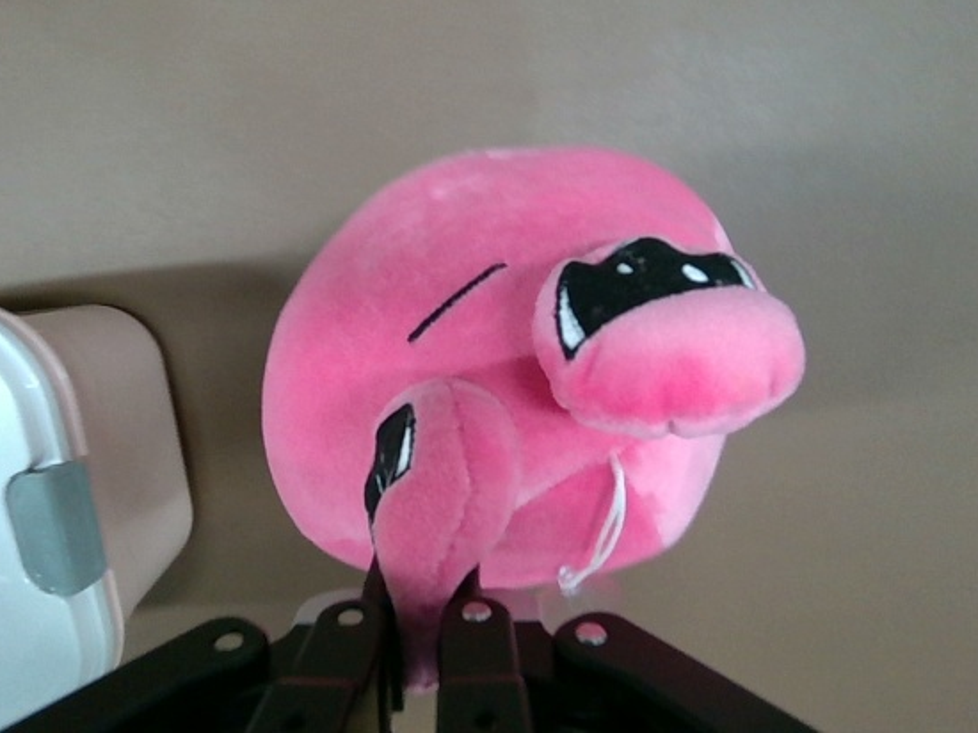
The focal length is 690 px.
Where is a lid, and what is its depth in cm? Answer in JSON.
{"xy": [11, 609], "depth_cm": 34.3}
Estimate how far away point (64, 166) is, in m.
0.468
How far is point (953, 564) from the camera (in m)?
0.456
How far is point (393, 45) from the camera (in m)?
0.431
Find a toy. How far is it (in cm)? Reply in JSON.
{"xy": [520, 354], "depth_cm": 18.3}
